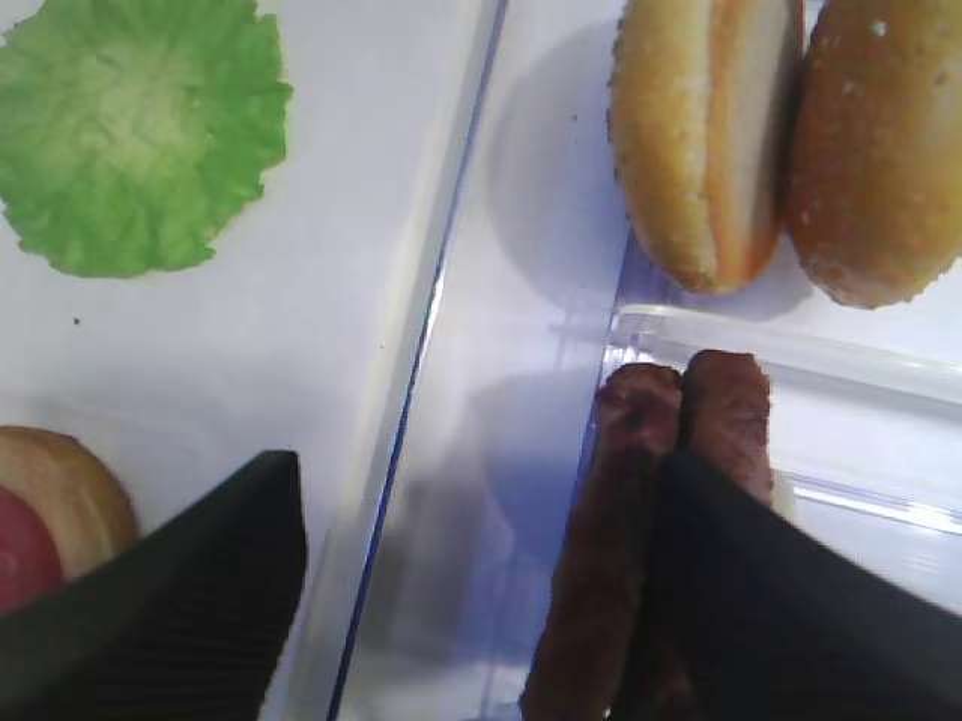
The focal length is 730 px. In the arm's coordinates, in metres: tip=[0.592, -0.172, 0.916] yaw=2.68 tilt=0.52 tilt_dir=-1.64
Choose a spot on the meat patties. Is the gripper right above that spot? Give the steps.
Meat patties: pixel (638, 527)
Where the gripper would land: (552, 453)
Offset right in the picture ≈ 0.026 m
Offset up in the picture ≈ -0.007 m
Picture right, in the arm's axes = (cos(yaw), sin(yaw)) = (cos(2.68), sin(2.68)) = (-0.895, 0.445)
Picture up, in the arm's axes = (-sin(yaw), cos(yaw)) = (-0.445, -0.895)
Move = offset right * picture right + offset up * picture up = 0.026 * (-0.895, 0.445) + (-0.007) * (-0.445, -0.895) = (-0.020, 0.018) m
Target = tip + move = (0.592, -0.172) + (-0.020, 0.018) = (0.572, -0.154) m
Length of the move = sqrt((-0.020)^2 + 0.018^2) = 0.027 m
Lined up (within 0.02 m)? 0.027 >= 0.02, so no
